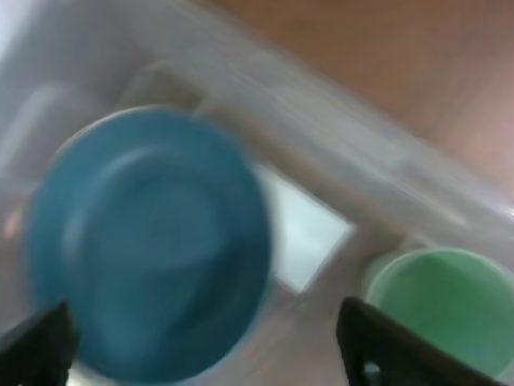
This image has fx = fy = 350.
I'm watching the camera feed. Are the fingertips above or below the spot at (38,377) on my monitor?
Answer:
Above
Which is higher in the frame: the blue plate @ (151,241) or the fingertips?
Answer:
The blue plate @ (151,241)
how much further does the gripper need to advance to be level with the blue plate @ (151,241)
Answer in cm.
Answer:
Approximately 18.8 centimetres
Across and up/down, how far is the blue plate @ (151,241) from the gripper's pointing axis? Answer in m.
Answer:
Left 0.052 metres; down 0.102 metres
